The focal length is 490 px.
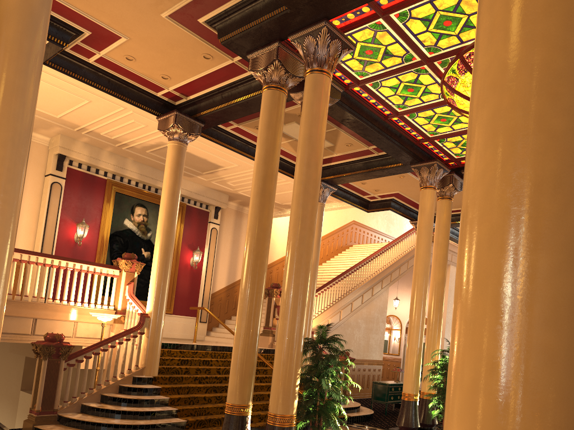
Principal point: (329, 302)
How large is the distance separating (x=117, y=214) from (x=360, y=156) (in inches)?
273

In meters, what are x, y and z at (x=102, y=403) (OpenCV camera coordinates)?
(-3.75, 1.73, 8.27)

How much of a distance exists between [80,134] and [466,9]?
9.57 m

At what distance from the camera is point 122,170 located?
1317cm

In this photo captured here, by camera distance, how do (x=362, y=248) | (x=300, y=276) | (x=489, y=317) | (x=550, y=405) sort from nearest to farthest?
(x=550, y=405)
(x=489, y=317)
(x=300, y=276)
(x=362, y=248)

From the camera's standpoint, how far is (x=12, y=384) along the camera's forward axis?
12.3 meters

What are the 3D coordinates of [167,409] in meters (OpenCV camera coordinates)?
(-2.64, 1.82, 8.22)

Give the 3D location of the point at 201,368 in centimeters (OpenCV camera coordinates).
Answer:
(-256, 139, 1013)

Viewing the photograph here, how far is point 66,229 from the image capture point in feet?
40.9

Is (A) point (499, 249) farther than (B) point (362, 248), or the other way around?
(B) point (362, 248)

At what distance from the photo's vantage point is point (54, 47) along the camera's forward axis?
24.8 feet

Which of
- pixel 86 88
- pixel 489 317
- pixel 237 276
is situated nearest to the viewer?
pixel 489 317

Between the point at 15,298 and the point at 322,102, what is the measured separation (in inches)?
246

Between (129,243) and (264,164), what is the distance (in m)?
8.40

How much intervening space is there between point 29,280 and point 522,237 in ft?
31.1

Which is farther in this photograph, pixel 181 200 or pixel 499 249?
pixel 181 200

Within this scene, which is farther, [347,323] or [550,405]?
[347,323]

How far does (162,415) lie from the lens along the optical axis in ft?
26.8

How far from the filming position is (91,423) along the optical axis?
748 cm

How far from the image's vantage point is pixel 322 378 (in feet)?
21.3

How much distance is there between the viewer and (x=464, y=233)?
1.12 m

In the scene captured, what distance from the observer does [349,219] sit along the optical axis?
2213 cm

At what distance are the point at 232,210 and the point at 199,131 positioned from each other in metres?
7.47
